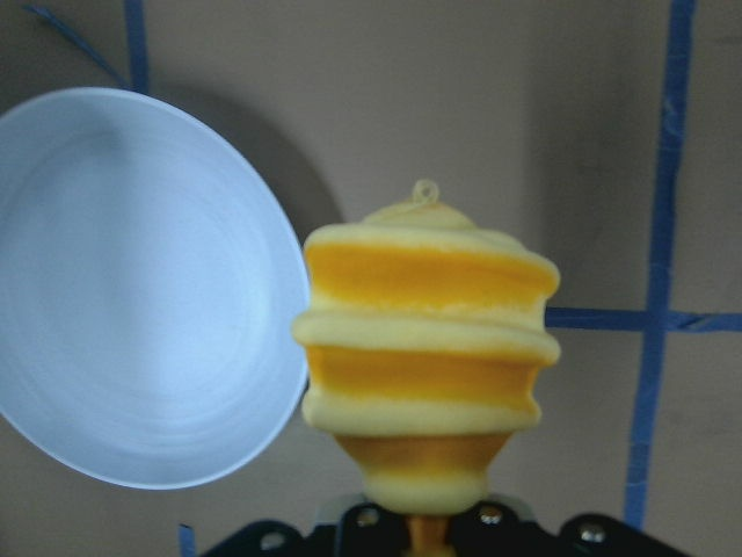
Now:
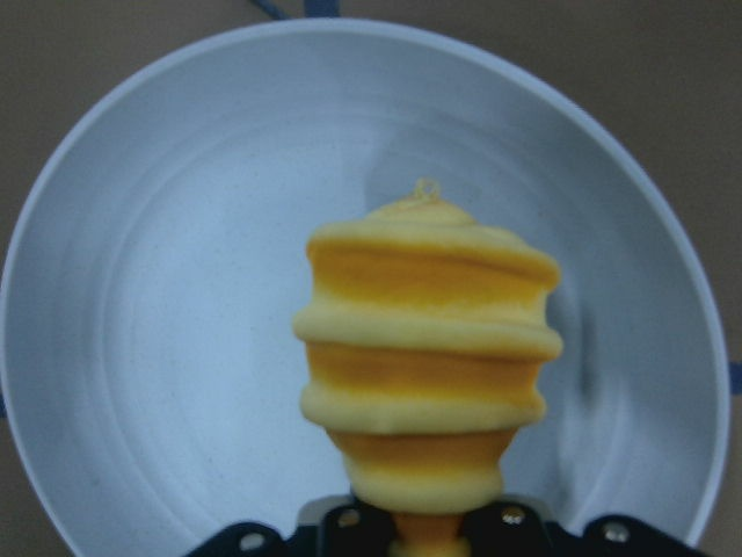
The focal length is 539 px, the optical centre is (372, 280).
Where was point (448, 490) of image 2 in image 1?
moved
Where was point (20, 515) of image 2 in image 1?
out of view
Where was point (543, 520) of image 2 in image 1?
on the gripper
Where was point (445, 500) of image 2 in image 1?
moved
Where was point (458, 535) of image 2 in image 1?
on the gripper
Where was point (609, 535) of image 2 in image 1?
on the gripper
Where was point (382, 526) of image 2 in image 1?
on the gripper
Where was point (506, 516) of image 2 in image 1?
on the gripper
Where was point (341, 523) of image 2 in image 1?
on the gripper
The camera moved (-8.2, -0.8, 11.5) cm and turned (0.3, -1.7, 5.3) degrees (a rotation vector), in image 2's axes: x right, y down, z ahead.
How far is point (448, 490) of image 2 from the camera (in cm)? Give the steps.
Match in image 1: it moved, so can't triangulate
Estimated depth ≈ 10.8 cm
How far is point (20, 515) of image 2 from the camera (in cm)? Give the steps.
Match in image 1: out of view, so can't triangulate
Estimated depth ≈ 21.6 cm
